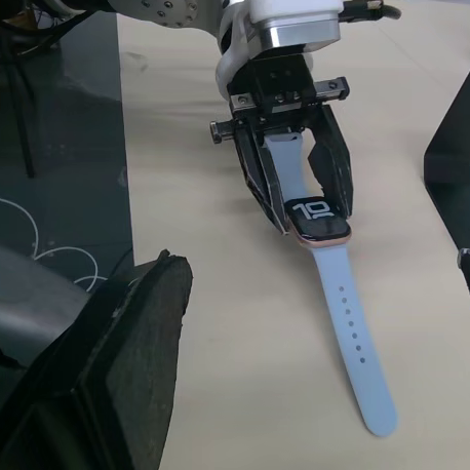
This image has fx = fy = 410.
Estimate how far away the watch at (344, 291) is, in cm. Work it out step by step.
Real span ≈ 17.9 cm
Edges: (284, 134), (396, 426)
Span in pixels = sqrt((396 - 284)^2 + (426 - 134)^2) = 313 px
Distance from the camera = focal length * real span / span in pixels = 410 * 17.9 / 313 = 23.4 cm
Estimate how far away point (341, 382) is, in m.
0.21
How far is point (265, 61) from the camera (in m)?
0.25
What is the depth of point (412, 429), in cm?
20.3
